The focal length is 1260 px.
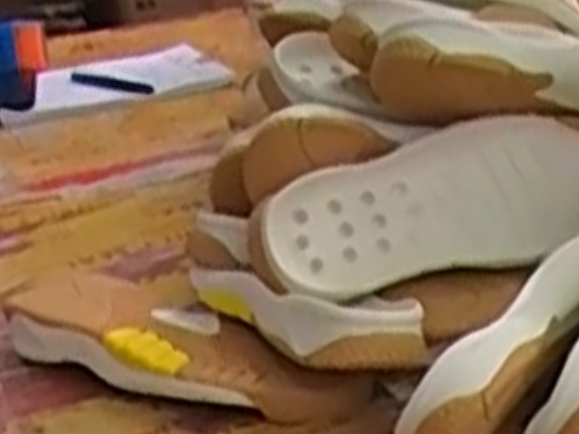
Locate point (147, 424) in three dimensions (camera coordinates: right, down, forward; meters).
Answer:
(-0.083, 0.122, 0.756)

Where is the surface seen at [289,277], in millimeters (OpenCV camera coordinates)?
(0, 36, 748)

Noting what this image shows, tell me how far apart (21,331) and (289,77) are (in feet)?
0.802

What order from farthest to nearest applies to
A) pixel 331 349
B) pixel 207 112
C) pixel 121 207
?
pixel 207 112
pixel 121 207
pixel 331 349

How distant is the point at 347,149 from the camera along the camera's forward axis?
0.814 meters

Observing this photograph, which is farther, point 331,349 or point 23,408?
point 23,408

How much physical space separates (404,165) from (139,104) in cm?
72.8

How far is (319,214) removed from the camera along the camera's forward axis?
782mm

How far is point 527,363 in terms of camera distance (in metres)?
0.648

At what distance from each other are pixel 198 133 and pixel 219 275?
0.551 metres

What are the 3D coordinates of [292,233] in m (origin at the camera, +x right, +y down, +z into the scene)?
(0.002, 0.010, 0.772)

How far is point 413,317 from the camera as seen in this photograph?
71.7cm

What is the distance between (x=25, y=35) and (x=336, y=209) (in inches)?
35.81

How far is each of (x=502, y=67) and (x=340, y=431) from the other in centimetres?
23.8

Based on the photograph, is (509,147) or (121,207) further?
(121,207)

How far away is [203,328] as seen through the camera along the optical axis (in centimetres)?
80.2

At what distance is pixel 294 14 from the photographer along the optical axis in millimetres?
1042

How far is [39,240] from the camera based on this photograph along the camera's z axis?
106.2 centimetres

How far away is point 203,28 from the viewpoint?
168.6 cm

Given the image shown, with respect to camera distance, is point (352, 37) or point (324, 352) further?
point (352, 37)

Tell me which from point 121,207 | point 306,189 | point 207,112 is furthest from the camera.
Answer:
point 207,112

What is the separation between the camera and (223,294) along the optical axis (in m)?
0.801

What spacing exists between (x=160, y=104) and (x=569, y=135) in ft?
2.375
